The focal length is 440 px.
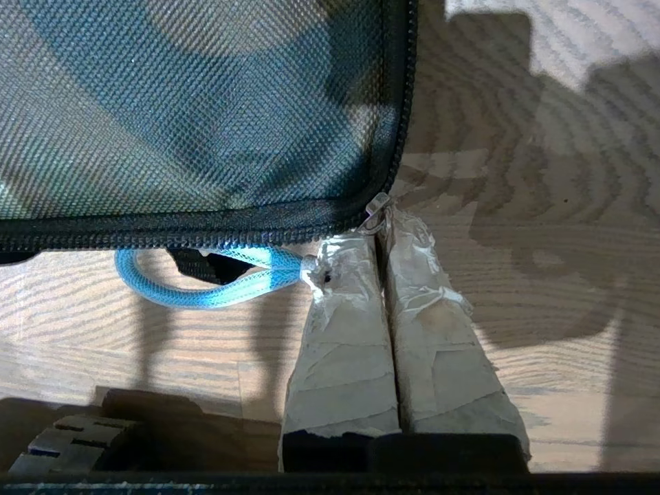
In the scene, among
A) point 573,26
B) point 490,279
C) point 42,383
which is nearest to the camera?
point 573,26

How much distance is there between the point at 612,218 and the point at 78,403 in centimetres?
44.7

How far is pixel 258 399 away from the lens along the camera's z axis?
370mm

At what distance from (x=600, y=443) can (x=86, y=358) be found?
0.431 meters

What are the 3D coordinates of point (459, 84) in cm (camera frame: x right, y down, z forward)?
(7.6, -9.6, 25.9)

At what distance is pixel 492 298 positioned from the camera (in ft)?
1.029

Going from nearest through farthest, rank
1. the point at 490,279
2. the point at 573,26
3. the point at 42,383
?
the point at 573,26 → the point at 490,279 → the point at 42,383

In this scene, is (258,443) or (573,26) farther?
(258,443)

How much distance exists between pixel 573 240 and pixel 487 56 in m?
0.133

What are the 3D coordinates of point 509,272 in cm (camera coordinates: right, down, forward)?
(12.4, 1.7, 30.4)

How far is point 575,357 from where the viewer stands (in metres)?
0.326

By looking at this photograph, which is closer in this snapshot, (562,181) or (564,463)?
(562,181)

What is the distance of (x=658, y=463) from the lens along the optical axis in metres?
0.352

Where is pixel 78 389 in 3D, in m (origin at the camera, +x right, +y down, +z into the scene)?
(-0.217, 0.123, 0.384)

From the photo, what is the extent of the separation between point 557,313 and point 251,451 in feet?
0.922

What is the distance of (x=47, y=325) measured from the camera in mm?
359

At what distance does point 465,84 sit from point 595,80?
0.244ft

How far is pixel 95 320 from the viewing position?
353 mm

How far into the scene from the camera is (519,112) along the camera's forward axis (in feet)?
0.861

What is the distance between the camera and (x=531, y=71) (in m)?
0.254

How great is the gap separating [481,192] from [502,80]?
0.068m

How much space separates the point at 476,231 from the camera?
0.294m
